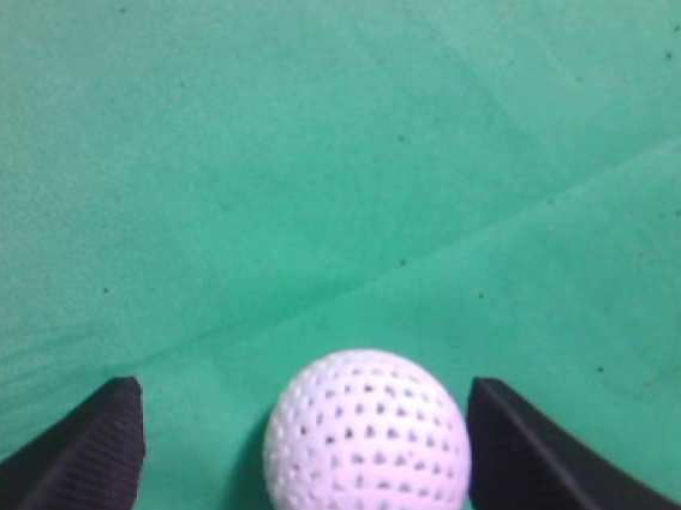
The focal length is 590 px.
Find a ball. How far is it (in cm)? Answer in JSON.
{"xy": [366, 459], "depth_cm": 9.9}
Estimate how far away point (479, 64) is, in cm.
13.7
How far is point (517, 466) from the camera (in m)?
0.096
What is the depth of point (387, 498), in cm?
9.9
